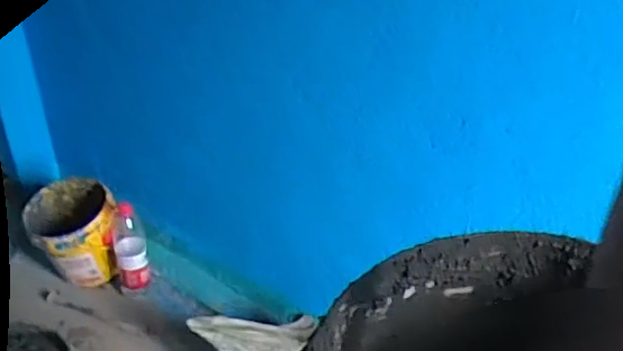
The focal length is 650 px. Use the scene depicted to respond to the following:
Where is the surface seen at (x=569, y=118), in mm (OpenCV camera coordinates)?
(453, -100, 1147)

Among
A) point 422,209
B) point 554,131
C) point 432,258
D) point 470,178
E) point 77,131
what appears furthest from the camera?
point 77,131

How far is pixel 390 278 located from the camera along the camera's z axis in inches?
16.85

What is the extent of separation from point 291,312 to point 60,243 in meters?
0.630

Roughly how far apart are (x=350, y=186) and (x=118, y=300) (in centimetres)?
76.5

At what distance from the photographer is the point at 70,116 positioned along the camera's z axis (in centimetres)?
186.4

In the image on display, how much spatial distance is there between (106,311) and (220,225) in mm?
393

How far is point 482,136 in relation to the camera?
1183mm

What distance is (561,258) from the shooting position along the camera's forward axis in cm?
45.8

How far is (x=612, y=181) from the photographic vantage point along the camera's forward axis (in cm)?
130.7

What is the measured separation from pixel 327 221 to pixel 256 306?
1.153 feet

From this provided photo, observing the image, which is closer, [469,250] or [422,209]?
[469,250]

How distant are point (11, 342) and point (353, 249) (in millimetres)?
787

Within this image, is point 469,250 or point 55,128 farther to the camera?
point 55,128

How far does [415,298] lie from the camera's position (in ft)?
1.514

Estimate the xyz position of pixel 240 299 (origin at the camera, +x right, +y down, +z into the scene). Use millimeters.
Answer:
(-194, 337, 1773)

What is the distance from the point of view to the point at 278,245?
5.424 feet

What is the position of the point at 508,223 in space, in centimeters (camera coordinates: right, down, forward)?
(41.7, 10.1, 137.9)

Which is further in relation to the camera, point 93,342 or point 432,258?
point 93,342

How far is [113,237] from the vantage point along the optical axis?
172.2 centimetres

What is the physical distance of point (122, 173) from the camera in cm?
189.8

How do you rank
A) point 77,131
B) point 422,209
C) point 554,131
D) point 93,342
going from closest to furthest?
point 554,131
point 422,209
point 93,342
point 77,131

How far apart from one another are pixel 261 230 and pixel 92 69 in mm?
586
